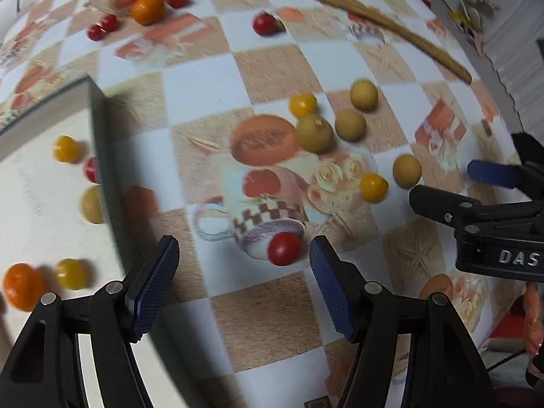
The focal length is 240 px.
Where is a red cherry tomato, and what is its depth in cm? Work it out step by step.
Pixel: (284, 249)
Endpoints: (285, 232), (285, 266)
Size in pixels = 266 − 232 = 34 px
True size ≈ 2.1 cm
Depth = focal length × true size ÷ size in pixels = 240 × 2.1 ÷ 34 = 14.8 cm
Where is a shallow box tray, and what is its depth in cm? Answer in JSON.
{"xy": [96, 128], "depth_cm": 14.9}
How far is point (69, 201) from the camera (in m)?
0.155
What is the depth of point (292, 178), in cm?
17.1
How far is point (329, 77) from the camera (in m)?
0.200
